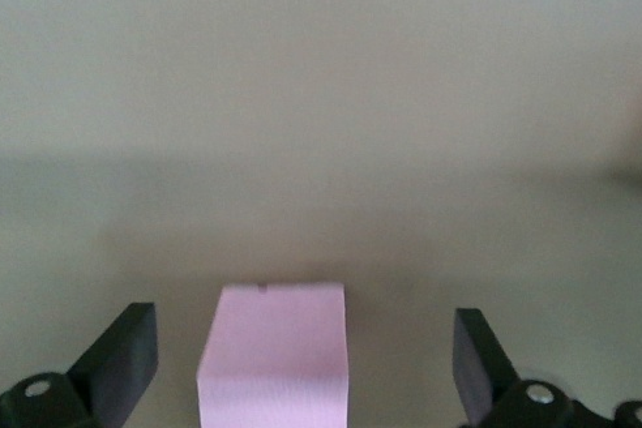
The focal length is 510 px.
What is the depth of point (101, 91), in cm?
23.3
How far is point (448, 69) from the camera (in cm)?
23.9
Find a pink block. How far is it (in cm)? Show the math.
Pixel: (274, 363)
Edges: (200, 366), (347, 366)
Span in the image = 347 − 200 = 147 px
Physical span ≈ 5.7 cm
Depth = focal length × physical span / span in the image = 510 × 5.7 / 147 = 19.8 cm
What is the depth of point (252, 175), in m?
0.24
